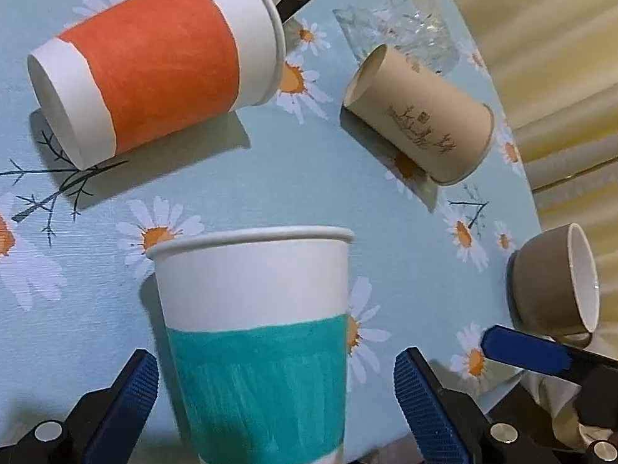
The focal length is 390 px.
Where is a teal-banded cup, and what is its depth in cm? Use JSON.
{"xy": [254, 304], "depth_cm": 10.5}
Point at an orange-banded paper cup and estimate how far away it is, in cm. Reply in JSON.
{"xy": [191, 50], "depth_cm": 12.4}
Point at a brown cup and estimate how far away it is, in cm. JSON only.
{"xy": [420, 112], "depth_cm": 21.0}
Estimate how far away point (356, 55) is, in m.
0.266
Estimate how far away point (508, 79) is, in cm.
81.8
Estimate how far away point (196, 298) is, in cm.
10.9
